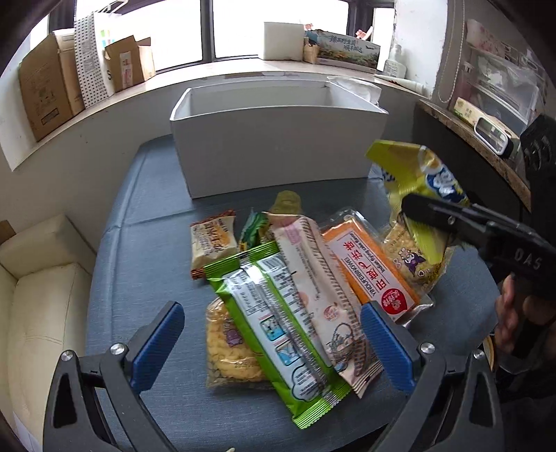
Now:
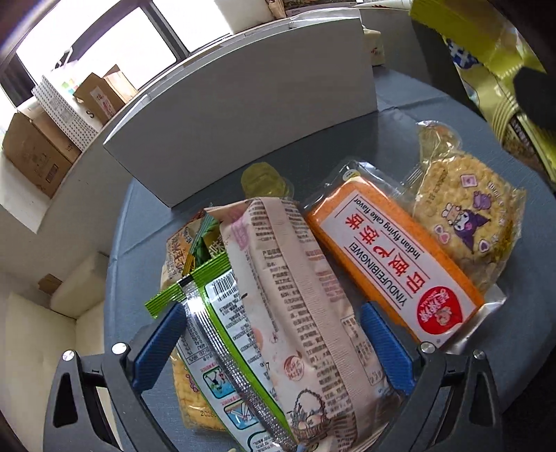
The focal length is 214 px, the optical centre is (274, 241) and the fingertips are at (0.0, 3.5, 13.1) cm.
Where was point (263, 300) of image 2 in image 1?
[309, 275]
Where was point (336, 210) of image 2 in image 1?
[338, 237]
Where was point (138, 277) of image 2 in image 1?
[152, 250]
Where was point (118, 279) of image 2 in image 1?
[121, 246]
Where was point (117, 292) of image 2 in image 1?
[118, 258]
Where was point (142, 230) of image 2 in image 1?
[157, 209]
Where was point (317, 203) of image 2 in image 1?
[324, 229]
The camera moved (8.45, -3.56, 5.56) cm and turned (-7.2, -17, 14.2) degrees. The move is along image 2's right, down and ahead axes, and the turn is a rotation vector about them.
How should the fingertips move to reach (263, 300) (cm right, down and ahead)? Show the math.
In image 1: (309, 275)
Lens distortion: small
Corrected for the turn = (309, 275) rotated by (7.2, 17, -14.2) degrees = (383, 231)
Parallax in x = 383 - 263 = 120 px
Pixels from centre = 383 - 274 = 109 px
Depth = (focal length * move right - pixels from centre * move ahead) / parallax = (214 * 8.45 - 109 * 5.56) / 120 = (1808.3 - 606.04) / 120 = 1202.26 / 120 = 10.0 cm
Right of the camera = (x - centre x) * depth / focal length = (263 - 274) * 10.0 / 214 = -0.5 cm
Down from the camera = (y - centre y) * depth / focal length = (300 - 241) * 10.0 / 214 = 2.8 cm
From the fingertips = (right, down, depth) - fingertips = (-0.5, 2.8, 10.0) - (0.0, 3.5, 13.1) = (-0.5, -0.7, -3.1) cm
Is that point where the fingertips would close? maybe
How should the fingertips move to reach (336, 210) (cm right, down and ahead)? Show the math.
In image 1: (338, 237)
Lens distortion: small
Corrected for the turn = (338, 237) rotated by (7.2, 17, -14.2) degrees = (410, 180)
Parallax in x = 410 - 336 = 74 px
Pixels from centre = 410 - 274 = 136 px
Depth = (focal length * move right - pixels from centre * move ahead) / parallax = (214 * 8.45 - 136 * 5.56) / 74 = (1808.3 - 756.16) / 74 = 1052.14 / 74 = 14.2 cm
Right of the camera: about 4.3 cm
Down from the camera: about -2.1 cm
From the fingertips = (right, down, depth) - fingertips = (4.3, -2.1, 14.2) - (0.0, 3.5, 13.1) = (4.3, -5.6, 1.1) cm
Is that point where the fingertips would close? no
